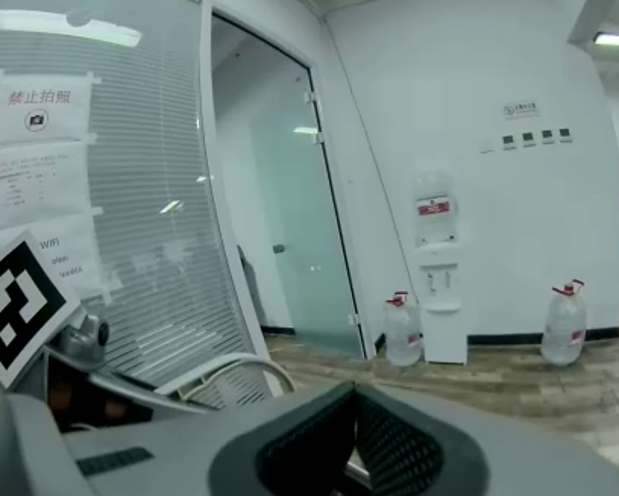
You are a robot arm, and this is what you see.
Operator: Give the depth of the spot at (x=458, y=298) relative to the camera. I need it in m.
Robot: Around 1.136 m.
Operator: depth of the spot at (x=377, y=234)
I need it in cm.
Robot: 165.3 cm from the camera.
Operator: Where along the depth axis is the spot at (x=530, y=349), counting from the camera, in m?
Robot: It's 0.981 m away.
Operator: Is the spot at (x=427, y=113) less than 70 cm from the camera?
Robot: no
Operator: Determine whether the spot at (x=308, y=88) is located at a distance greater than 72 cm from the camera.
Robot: yes
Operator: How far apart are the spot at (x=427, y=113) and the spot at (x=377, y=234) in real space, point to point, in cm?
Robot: approx 92.9 cm
